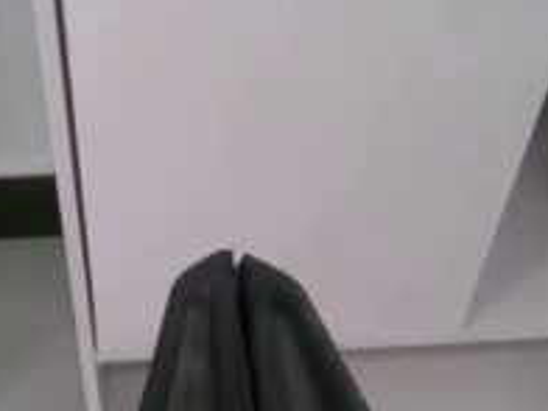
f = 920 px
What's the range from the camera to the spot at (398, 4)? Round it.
About 17 in

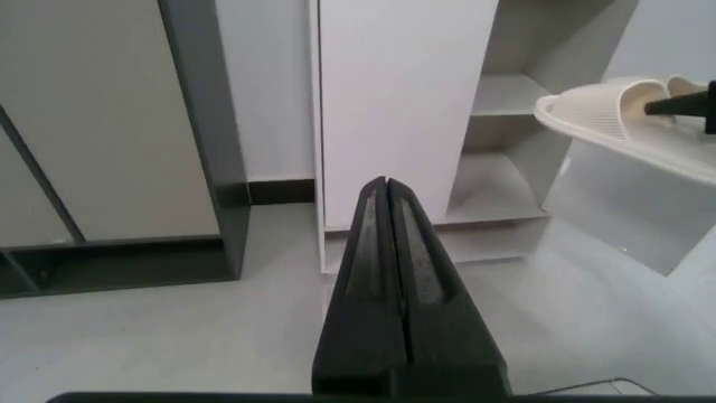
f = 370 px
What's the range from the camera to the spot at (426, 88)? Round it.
About 21 in

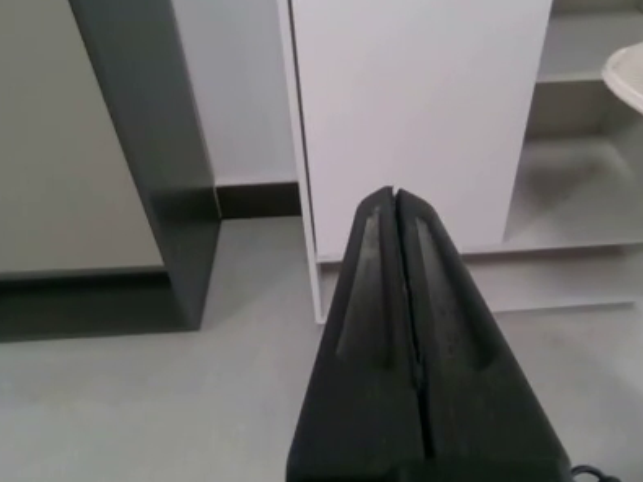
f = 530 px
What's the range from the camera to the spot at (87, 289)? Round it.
About 31 in

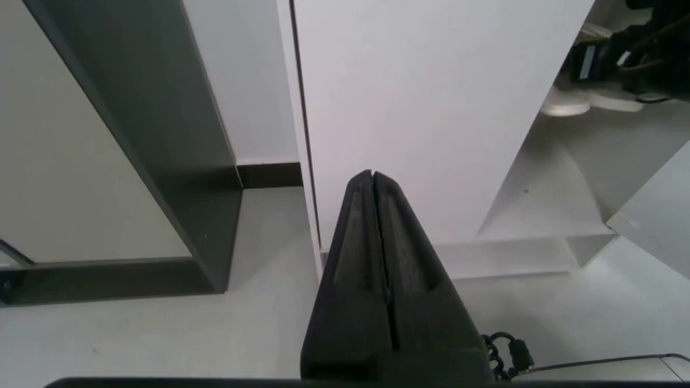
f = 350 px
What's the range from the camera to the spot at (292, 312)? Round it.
About 23 in

